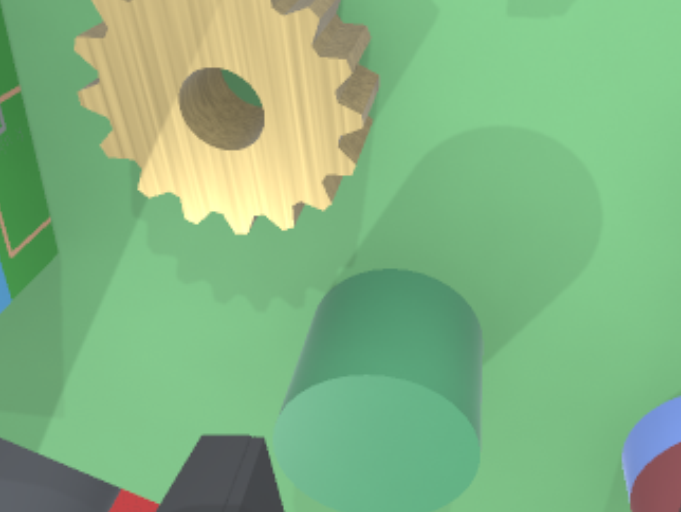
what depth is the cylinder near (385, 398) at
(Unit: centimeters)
13.1 centimeters
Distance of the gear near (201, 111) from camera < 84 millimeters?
no
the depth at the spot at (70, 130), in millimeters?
158 millimeters
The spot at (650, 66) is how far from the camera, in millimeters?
127 millimeters
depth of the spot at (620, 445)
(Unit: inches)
6.9 inches
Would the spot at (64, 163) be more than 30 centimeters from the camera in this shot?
no
